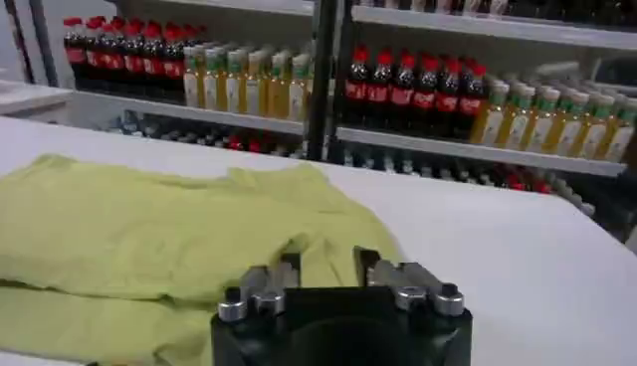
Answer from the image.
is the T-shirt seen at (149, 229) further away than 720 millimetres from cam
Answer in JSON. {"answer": false}
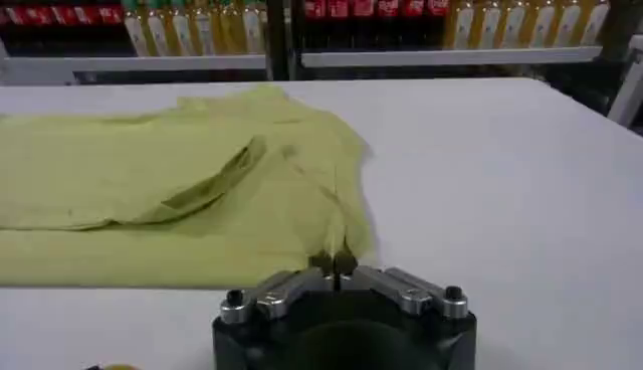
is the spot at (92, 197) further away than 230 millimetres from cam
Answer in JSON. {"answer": true}
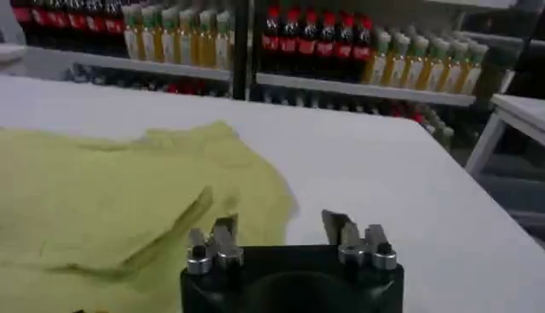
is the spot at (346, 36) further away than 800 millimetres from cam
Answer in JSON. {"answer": true}
